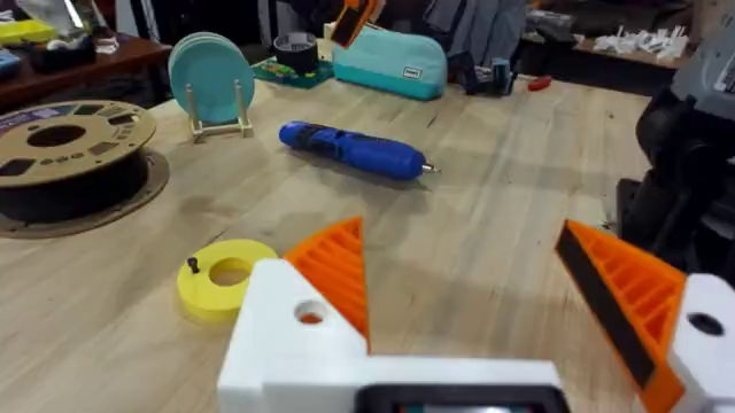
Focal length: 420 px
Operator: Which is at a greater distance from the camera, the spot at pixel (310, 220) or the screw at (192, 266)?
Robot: spot at pixel (310, 220)
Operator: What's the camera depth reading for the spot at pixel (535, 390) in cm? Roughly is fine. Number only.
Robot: 11
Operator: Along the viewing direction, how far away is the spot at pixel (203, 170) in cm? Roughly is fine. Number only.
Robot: 54
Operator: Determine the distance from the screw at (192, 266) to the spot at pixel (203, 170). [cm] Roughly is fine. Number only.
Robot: 21
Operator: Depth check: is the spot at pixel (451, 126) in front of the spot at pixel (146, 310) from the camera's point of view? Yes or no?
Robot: no
